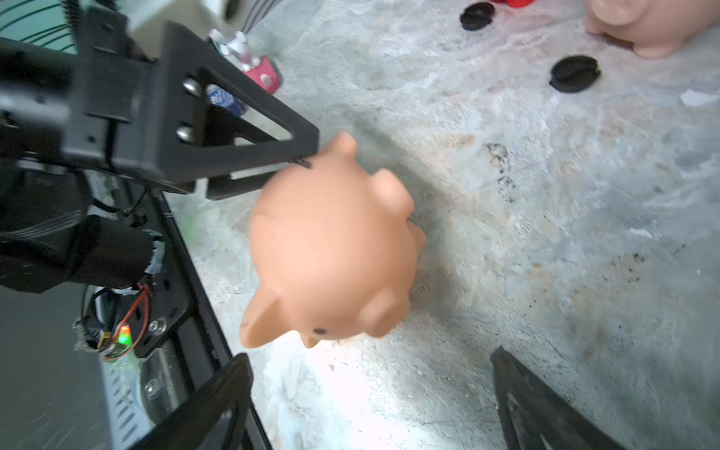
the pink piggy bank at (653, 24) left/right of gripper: right
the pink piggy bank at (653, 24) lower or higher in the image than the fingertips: higher
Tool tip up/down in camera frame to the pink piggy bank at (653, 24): up
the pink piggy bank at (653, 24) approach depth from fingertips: 15.8 cm
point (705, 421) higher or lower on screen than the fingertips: lower
